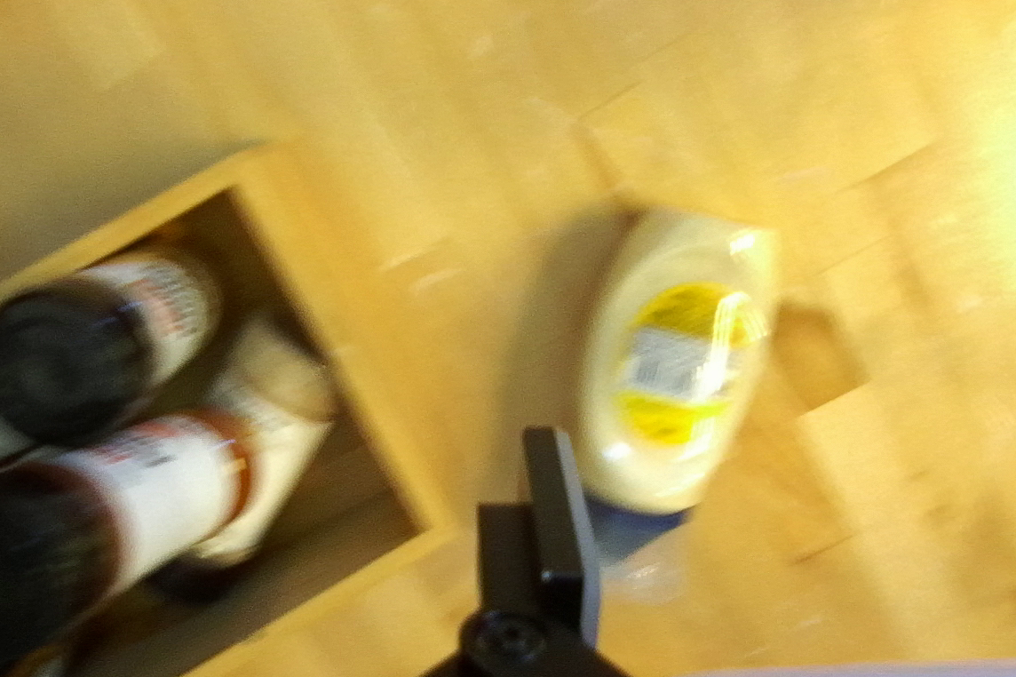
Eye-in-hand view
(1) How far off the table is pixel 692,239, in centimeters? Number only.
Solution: 3.5
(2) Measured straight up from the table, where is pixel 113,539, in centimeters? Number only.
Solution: 13.7
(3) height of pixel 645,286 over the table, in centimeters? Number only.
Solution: 3.5
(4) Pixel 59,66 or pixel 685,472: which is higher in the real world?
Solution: pixel 685,472
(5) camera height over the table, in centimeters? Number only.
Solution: 35.5
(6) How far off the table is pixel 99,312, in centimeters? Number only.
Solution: 11.0
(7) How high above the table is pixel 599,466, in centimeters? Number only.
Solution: 4.4
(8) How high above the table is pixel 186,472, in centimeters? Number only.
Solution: 10.1
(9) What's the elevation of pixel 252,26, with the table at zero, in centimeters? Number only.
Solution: 0.0
